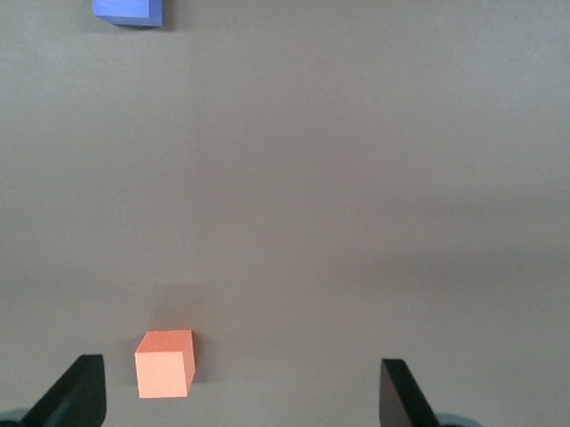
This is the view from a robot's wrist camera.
Q: To pick up the orange block at (166,352), how wide is it across (centimetres)? Leave out the unit.
A: 7.3
